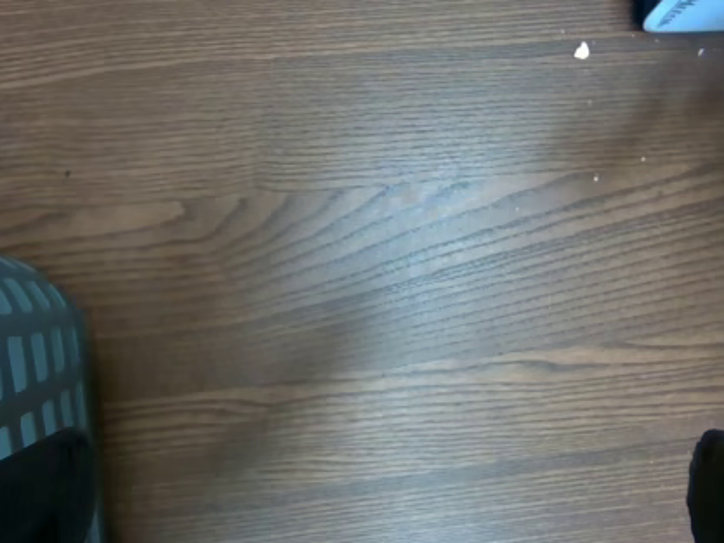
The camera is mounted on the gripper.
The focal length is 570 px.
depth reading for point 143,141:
14 inches
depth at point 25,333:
10 inches
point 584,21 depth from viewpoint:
15 inches
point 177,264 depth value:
14 inches
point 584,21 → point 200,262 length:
12 inches
